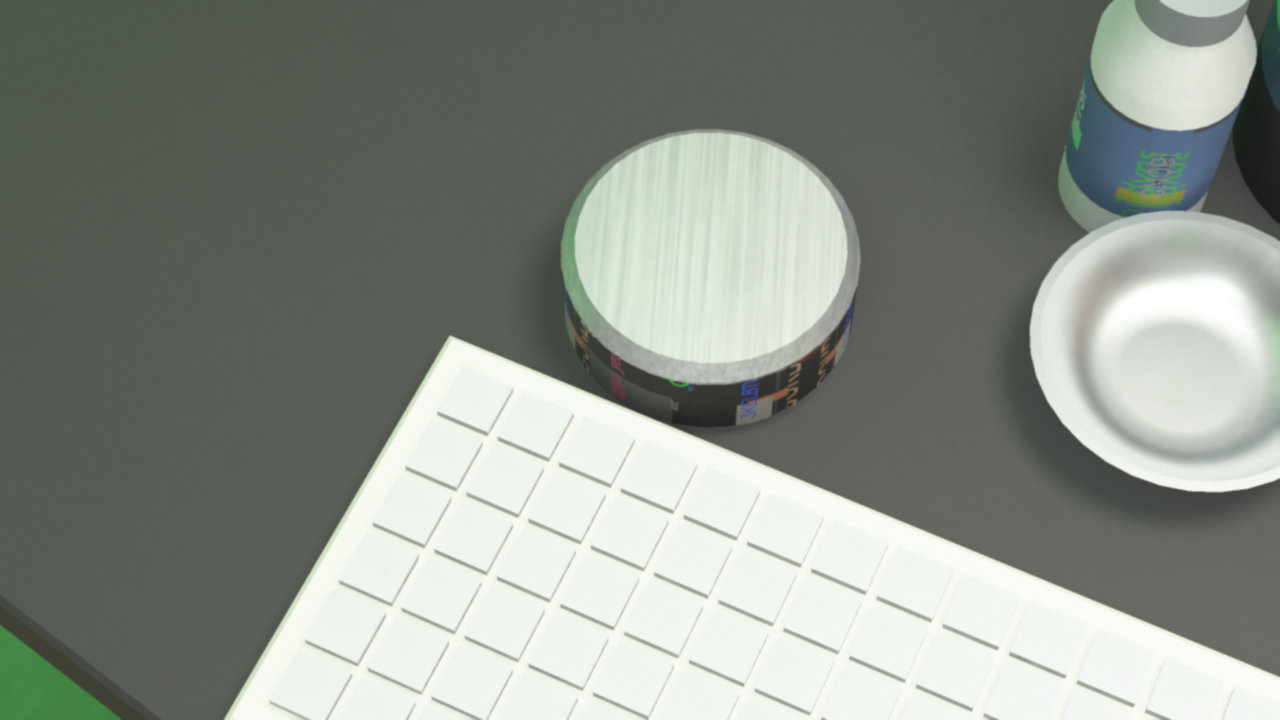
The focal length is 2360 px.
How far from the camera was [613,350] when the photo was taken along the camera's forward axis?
0.653 metres

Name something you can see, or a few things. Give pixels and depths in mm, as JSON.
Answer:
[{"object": "bowl", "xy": [1167, 349], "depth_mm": 684}]

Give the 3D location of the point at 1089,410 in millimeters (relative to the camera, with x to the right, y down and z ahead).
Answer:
(128, 14, 671)

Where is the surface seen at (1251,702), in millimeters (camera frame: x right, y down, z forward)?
(160, 90, 616)

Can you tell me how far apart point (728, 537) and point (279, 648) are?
0.124 metres

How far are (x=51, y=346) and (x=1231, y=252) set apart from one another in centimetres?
34.6

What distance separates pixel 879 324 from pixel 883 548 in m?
0.082

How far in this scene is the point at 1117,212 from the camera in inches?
27.26

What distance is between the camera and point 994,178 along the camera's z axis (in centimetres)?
71.8

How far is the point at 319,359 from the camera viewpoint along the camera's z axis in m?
0.688

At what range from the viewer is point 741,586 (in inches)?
24.92

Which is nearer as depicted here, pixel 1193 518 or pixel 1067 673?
pixel 1067 673

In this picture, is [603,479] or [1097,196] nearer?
[603,479]

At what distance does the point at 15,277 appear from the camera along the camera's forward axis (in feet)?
2.303

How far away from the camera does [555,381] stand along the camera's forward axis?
0.669m

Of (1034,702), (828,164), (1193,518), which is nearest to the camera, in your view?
(1034,702)

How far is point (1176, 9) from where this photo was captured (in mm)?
622
